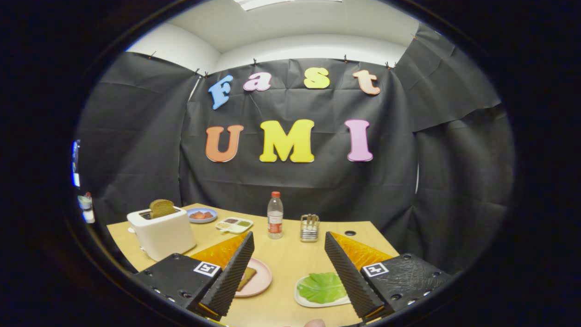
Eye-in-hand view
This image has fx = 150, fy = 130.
The distance between the lens and the counter at pixel (292, 257) is 0.395 m.
The spot at (296, 246) has a depth from the camera of 0.478 m.
Between the spot at (256, 225) and the spot at (309, 178), the nearer to the camera turns out to be the spot at (256, 225).
The distance from the spot at (256, 225) to the counter at pixel (292, 257) is 0.340 m.
